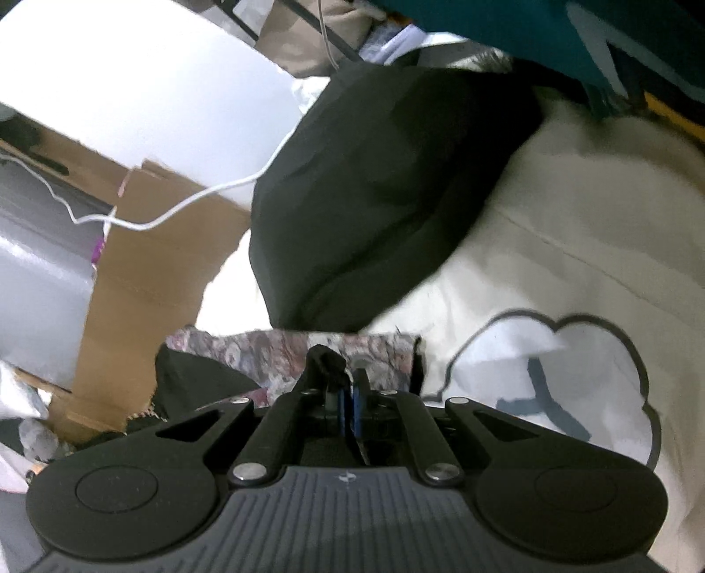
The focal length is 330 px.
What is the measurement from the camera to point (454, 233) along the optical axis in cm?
18.5

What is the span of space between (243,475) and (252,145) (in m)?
0.46

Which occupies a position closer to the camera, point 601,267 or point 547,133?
point 601,267

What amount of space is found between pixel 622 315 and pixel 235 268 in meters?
0.42

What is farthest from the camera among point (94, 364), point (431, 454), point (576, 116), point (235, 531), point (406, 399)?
point (94, 364)

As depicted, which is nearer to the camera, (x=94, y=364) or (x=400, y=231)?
(x=400, y=231)

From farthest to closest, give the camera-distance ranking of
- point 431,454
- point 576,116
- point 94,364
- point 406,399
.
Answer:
point 94,364 > point 576,116 > point 406,399 > point 431,454

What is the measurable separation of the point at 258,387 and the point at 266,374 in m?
0.02

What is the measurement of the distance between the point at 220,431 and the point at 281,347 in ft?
0.59

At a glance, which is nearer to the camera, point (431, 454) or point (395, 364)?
point (431, 454)

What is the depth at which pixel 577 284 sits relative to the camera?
0.12m

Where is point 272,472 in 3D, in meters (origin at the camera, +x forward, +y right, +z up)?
(0.056, -0.015, -0.034)

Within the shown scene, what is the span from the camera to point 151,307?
0.54 metres

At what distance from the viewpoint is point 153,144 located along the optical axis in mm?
366

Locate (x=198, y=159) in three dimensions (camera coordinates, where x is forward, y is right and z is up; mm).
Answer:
(403, -214, 199)

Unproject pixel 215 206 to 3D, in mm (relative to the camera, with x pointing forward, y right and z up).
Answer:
(446, -197, 137)

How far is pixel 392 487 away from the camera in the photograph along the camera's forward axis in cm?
5.2

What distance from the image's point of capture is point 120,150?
350mm

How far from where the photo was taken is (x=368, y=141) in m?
0.23

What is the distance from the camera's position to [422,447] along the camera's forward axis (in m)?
0.07

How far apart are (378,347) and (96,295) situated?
22.74 inches

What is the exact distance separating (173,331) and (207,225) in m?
0.27

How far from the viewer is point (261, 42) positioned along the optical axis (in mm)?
549
